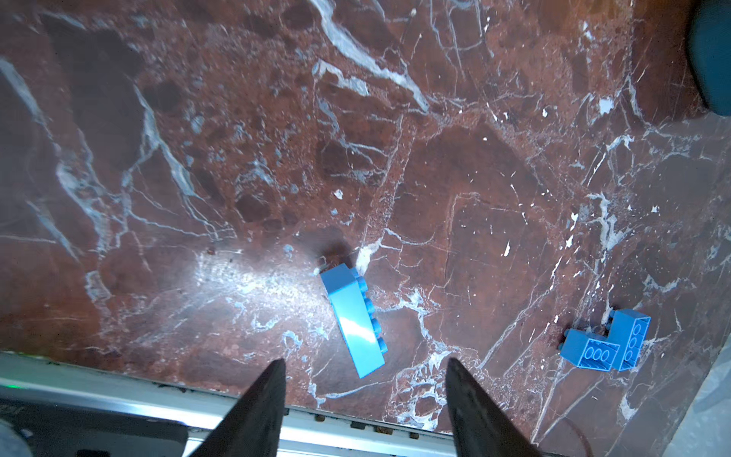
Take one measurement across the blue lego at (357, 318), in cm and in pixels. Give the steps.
Real size ≈ 7.0 cm
Endpoints: (338, 266), (376, 368)
Size in pixels = √((376 - 338)² + (368 - 266)²) = 109 px
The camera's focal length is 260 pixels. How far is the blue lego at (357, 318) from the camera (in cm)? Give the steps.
Distance = focal length × real size / size in pixels = 260 × 7.0 / 109 = 16.7 cm
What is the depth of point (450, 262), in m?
0.22
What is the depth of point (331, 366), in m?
0.20
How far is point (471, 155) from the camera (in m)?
0.20
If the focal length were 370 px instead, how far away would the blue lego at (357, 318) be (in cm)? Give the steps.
Distance = focal length × real size / size in pixels = 370 × 7.0 / 109 = 23.8 cm
